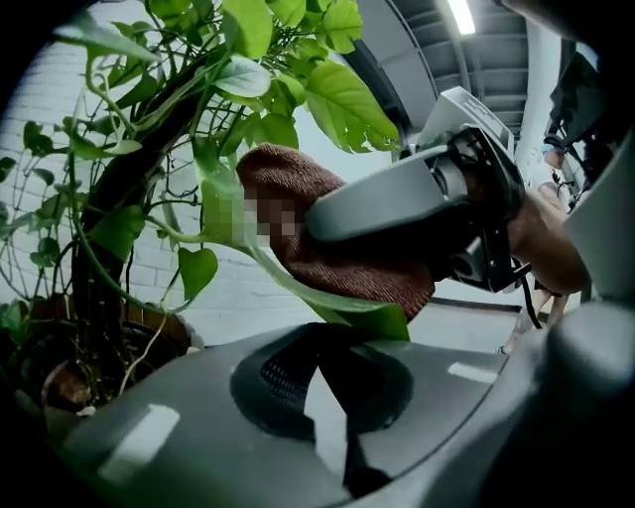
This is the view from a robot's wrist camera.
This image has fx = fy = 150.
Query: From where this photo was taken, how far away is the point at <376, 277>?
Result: about 9.5 centimetres
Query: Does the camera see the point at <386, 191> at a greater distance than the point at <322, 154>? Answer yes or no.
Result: no
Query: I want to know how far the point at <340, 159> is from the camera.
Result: about 99.9 centimetres
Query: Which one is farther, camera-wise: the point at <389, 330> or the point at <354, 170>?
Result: the point at <354, 170>
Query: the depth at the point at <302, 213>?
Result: about 10.2 centimetres
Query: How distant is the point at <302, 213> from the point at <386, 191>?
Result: about 5.7 centimetres
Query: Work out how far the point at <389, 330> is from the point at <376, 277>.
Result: about 3.8 centimetres
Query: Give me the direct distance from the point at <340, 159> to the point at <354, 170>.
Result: about 18.7 centimetres
